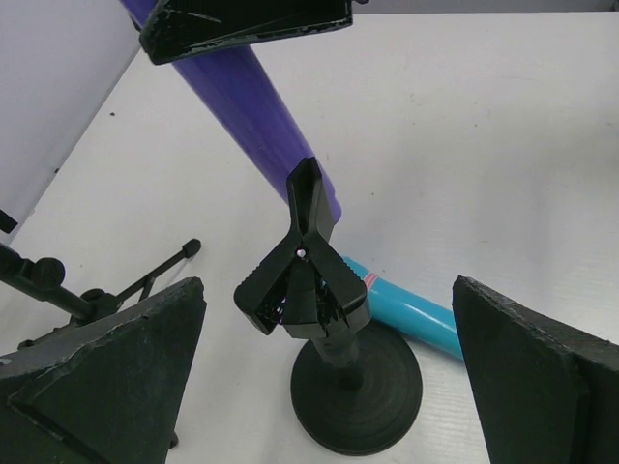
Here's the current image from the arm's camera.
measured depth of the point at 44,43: 21.8 inches
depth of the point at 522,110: 18.5 inches
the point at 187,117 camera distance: 22.5 inches
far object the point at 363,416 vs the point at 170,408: The point at 363,416
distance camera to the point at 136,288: 15.3 inches
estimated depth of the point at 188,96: 23.5 inches
